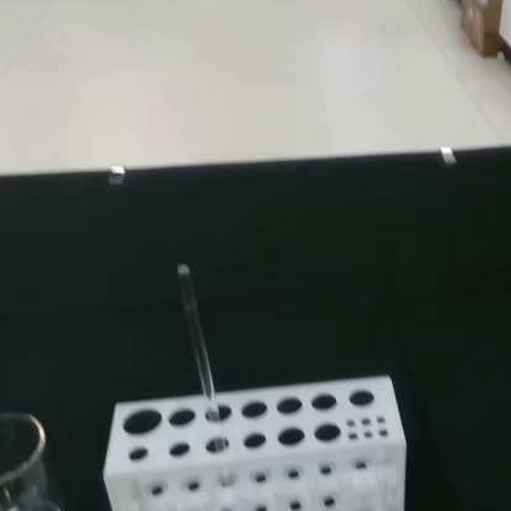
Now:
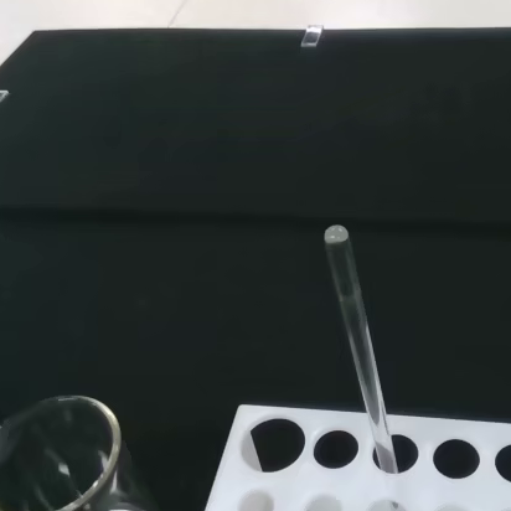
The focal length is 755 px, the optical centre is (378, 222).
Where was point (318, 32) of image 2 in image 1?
[122, 172]
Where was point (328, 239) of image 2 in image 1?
[180, 271]
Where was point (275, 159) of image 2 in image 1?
[103, 267]
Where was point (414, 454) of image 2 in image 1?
[229, 412]
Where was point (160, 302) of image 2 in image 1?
[30, 374]
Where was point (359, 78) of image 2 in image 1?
[160, 204]
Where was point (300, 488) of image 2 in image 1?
[163, 440]
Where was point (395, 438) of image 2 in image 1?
[218, 405]
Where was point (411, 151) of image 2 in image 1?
[206, 252]
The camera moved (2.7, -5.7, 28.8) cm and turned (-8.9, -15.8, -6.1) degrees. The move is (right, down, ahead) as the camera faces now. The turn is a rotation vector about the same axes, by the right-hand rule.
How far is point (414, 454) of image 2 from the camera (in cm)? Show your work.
In image 1: (229, 412)
Lens distortion: small
Without the rotation = (229, 412) rotated by (8.9, 15.8, 6.1) degrees = (428, 283)
Disparity in y = 283 − 454 = -171 px
Pixels from centre = 283 − 222 = 61 px
Depth = (focal length × move down − pixels from centre × move ahead) ÷ disparity = (755 × (-5.7) − 61 × 28.8) ÷ (-171) = (-4303.5 − 1756.8) ÷ (-171) = -6060.3 ÷ (-171) = 35.4 cm
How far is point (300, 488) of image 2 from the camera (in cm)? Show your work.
In image 1: (163, 440)
Lens distortion: small
Without the rotation = (163, 440) rotated by (8.9, 15.8, 6.1) degrees = (366, 299)
Disparity in y = 299 − 488 = -189 px
Pixels from centre = 299 − 222 = 77 px
Depth = (focal length × move down − pixels from centre × move ahead) ÷ disparity = (755 × (-5.7) − 77 × 28.8) ÷ (-189) = (-4303.5 − 2217.6) ÷ (-189) = -6521.1 ÷ (-189) = 34.5 cm
